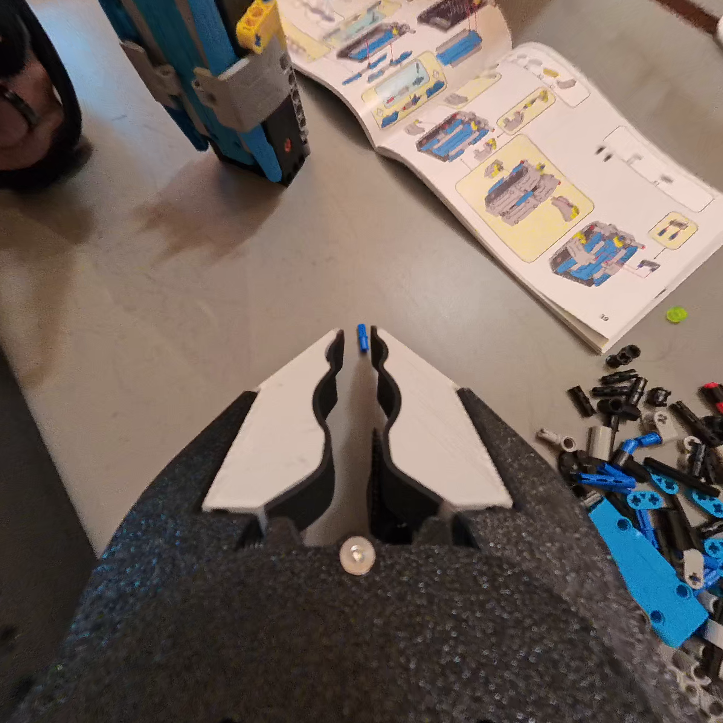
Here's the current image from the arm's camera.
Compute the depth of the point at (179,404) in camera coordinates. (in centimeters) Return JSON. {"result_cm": 16.8}
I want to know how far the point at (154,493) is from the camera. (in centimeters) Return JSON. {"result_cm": 6.6}
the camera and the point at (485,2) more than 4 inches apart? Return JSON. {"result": true}
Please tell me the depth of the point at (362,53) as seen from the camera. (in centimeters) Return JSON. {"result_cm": 20.4}
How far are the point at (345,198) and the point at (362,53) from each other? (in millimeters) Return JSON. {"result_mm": 103}
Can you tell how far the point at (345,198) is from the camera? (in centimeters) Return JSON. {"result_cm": 19.6}
